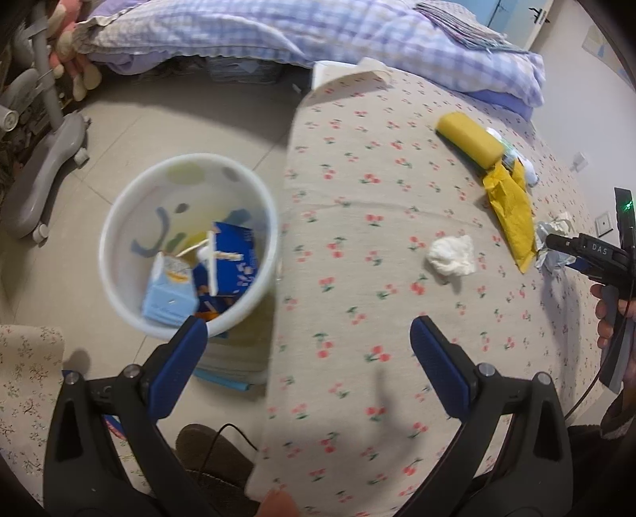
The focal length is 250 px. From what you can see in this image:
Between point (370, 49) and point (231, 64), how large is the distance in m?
0.60

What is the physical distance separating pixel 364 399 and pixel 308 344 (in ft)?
0.20

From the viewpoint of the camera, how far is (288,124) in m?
0.68

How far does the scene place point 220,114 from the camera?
0.68 meters

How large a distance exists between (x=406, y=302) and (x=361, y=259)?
0.05m

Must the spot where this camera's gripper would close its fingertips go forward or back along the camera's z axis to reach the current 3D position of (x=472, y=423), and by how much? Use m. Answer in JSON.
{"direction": "back", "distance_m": 0.088}

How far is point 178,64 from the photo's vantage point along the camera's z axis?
2.491ft

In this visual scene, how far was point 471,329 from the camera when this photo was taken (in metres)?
0.17

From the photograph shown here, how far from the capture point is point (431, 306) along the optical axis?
0.18 m

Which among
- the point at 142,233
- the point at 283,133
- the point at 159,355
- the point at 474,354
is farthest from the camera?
the point at 283,133

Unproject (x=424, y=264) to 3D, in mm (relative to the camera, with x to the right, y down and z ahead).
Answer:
(99, 12, 192)

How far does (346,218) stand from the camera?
0.21 m

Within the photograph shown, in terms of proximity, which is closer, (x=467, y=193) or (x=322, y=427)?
(x=322, y=427)

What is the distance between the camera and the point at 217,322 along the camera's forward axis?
17.5 cm

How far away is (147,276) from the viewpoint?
0.854 feet

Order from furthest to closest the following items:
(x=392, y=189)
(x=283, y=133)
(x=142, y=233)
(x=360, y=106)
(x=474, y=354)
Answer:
(x=283, y=133) → (x=360, y=106) → (x=142, y=233) → (x=392, y=189) → (x=474, y=354)

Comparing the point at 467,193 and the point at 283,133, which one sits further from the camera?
the point at 283,133

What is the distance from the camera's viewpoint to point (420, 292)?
0.18 meters

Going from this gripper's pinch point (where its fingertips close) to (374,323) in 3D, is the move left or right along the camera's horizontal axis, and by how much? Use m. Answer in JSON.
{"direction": "right", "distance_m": 0.050}

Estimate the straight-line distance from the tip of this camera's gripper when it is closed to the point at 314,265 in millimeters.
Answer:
67

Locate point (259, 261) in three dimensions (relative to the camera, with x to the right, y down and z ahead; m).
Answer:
(-0.063, 0.013, 0.307)

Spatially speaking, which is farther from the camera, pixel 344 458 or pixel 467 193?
pixel 467 193

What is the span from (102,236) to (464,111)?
53.9 cm

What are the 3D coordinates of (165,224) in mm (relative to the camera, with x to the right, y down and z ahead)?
(-193, -35, 288)

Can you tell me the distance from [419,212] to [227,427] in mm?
506

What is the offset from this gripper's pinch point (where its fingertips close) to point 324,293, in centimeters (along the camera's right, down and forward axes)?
(1.2, -0.2, 5.5)

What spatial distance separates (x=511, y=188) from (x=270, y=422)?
33.8 centimetres
